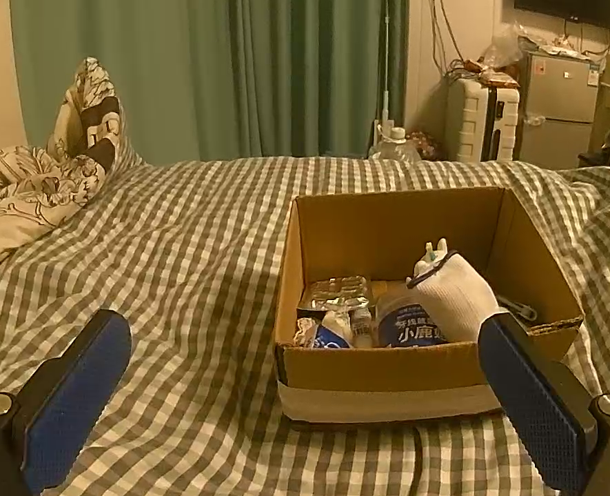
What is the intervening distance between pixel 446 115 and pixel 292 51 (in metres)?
0.885

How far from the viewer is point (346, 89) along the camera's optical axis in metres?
2.146

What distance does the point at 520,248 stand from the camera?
358 millimetres

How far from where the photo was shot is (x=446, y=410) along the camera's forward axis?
0.956 feet

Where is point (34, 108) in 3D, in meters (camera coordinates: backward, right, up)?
(-0.705, -0.557, 0.267)

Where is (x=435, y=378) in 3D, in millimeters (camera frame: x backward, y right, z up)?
(-265, 86, -89)

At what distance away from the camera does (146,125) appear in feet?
4.086

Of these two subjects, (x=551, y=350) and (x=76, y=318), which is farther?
(x=76, y=318)

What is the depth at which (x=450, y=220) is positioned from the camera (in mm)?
407

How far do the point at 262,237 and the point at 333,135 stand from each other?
1.871 metres

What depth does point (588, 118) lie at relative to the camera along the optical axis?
162.7 cm

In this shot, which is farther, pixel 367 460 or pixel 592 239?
pixel 592 239

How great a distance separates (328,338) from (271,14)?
2097 mm

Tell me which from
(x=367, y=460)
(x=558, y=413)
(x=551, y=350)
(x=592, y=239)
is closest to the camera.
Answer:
(x=558, y=413)

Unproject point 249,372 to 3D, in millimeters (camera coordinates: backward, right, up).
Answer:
(-364, -49, -111)

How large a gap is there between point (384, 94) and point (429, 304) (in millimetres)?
2048

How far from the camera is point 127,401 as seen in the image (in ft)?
0.946

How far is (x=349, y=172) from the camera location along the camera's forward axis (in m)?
0.642

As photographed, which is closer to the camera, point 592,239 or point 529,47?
point 592,239

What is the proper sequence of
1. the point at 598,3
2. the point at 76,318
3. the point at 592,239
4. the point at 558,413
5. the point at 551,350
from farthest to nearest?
the point at 598,3
the point at 592,239
the point at 76,318
the point at 551,350
the point at 558,413

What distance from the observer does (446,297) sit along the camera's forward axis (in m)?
0.302

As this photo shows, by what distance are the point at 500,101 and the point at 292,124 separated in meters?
1.141
